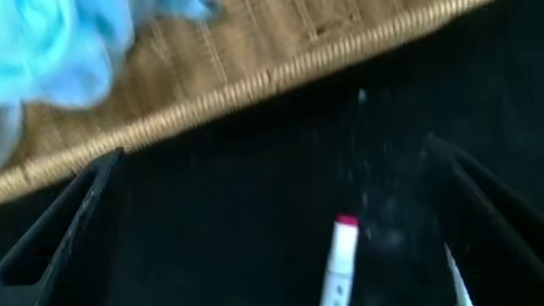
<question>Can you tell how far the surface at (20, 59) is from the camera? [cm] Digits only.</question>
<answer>17.5</answer>
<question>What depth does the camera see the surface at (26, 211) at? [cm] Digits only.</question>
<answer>25.8</answer>
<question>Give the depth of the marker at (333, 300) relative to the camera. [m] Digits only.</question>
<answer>0.255</answer>
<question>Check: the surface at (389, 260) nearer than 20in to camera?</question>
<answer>yep</answer>
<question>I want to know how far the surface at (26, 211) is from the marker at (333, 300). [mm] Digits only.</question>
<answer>214</answer>
